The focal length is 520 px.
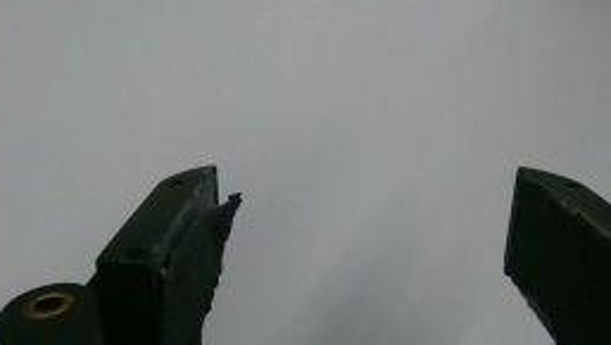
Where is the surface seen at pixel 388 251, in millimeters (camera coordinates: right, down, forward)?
(31, 29, 191)

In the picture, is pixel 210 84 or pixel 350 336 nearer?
pixel 350 336

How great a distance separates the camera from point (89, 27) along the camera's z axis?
0.254m

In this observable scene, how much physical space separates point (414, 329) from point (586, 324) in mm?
102

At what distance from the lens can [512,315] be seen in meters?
0.179

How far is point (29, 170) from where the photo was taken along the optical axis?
20.3cm

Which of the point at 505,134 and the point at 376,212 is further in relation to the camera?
the point at 505,134

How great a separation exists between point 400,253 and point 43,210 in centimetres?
13.3

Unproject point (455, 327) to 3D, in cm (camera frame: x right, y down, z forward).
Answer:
(5.2, 5.3, 17.5)

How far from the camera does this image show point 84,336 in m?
0.063

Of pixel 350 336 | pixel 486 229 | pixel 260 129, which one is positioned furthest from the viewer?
pixel 260 129

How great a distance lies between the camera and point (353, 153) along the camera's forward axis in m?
0.217

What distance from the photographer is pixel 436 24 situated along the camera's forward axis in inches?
10.60

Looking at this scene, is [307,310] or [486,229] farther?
[486,229]

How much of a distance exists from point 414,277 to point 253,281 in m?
0.058

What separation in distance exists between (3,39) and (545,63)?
0.865 feet

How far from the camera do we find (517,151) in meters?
0.222

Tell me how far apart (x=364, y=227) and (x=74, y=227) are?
107 mm

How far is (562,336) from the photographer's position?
0.082 meters

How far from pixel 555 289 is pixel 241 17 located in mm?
217

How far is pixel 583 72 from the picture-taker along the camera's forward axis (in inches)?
10.04

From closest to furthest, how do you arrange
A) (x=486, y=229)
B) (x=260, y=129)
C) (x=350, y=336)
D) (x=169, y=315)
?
(x=169, y=315) < (x=350, y=336) < (x=486, y=229) < (x=260, y=129)

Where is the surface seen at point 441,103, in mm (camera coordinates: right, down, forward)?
(63, -32, 236)
